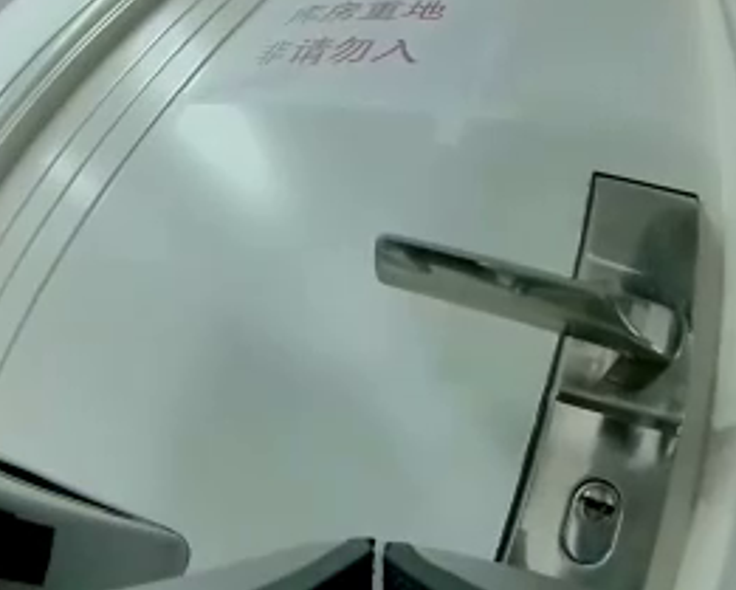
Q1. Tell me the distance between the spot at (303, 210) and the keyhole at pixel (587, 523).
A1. Around 262 mm.

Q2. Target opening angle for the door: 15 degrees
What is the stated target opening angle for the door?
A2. 15 degrees

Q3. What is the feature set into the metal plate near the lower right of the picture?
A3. It is a keyhole.

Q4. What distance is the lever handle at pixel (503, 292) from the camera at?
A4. The depth is 166 mm.

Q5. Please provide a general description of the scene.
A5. The photo shows a close view of a pale, glossy door with a silver lever handle mounted on a metal lock plate at the right. Chinese characters appear near the top of the door, and grooves run along its left side. The dark tips of a gripper are visible at the bottom edge.

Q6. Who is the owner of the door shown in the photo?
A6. The owner of the door cannot be determined from the photo.

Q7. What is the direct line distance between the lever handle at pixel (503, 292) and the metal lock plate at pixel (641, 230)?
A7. Just about 130 mm.

